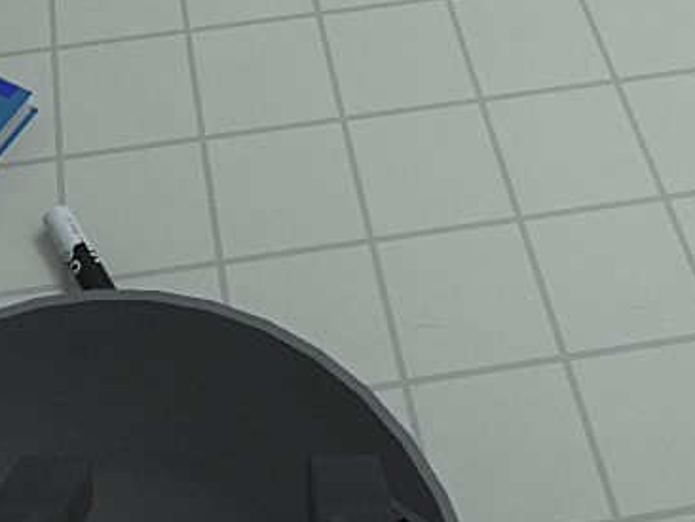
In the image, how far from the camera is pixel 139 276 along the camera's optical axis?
0.368 metres

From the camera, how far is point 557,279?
0.373 meters

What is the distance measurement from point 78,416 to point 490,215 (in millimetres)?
163

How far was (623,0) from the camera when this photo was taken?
1.431 feet

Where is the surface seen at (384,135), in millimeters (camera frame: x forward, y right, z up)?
(400, 14, 48)

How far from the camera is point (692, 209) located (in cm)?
38.9

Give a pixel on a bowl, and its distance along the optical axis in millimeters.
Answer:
(109, 390), 305 millimeters

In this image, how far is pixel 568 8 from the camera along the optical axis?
43.3 centimetres

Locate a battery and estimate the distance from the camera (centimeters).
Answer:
(76, 249), 36.0 centimeters

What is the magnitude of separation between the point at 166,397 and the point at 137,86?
0.150m

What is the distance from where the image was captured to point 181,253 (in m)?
0.373

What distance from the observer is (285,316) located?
1.190ft

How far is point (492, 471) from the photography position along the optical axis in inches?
13.39

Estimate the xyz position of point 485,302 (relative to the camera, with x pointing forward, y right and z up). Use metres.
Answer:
(0.368, 0.047, -0.014)
